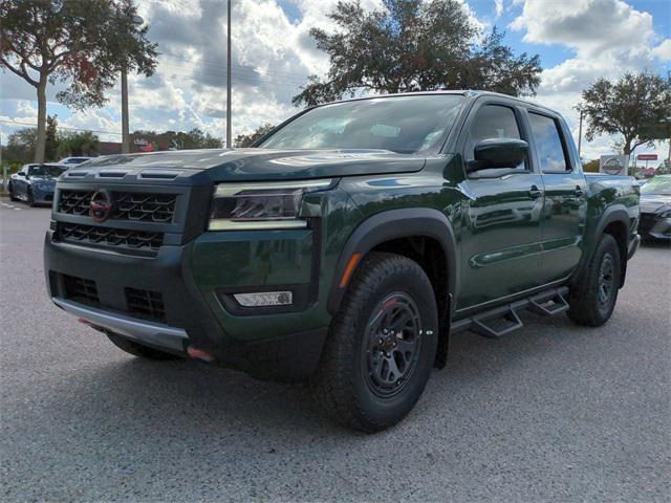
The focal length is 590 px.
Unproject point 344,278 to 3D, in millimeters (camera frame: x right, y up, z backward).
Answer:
(40, -119, -2613)

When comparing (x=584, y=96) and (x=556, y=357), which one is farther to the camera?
(x=584, y=96)

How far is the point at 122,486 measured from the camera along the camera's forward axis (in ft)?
7.95

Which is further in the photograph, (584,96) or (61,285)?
(584,96)

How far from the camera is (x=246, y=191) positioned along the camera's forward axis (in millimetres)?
2508

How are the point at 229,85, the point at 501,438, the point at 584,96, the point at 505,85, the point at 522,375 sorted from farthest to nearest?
the point at 584,96
the point at 505,85
the point at 229,85
the point at 522,375
the point at 501,438

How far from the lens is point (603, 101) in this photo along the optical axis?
42344 mm

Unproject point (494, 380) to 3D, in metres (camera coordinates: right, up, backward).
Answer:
(1.04, -0.84, -3.81)

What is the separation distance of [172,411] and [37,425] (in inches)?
26.0

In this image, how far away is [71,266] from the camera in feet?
9.45

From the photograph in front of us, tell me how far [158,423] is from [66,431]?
441mm

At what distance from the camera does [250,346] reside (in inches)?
98.4

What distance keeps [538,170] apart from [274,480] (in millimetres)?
2915

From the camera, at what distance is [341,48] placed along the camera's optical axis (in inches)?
1086

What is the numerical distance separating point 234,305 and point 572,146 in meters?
3.76

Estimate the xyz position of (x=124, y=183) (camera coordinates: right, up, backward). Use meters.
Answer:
(-0.97, 0.31, -2.70)

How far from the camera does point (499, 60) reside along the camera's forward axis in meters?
27.9

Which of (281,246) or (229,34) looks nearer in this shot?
(281,246)

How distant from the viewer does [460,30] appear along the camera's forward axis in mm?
27016

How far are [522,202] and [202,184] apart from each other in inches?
89.7

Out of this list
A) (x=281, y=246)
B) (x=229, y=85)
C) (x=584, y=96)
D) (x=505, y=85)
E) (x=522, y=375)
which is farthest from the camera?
(x=584, y=96)

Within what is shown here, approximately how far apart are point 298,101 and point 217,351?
2860 centimetres

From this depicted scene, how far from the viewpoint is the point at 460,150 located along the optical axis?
3465mm
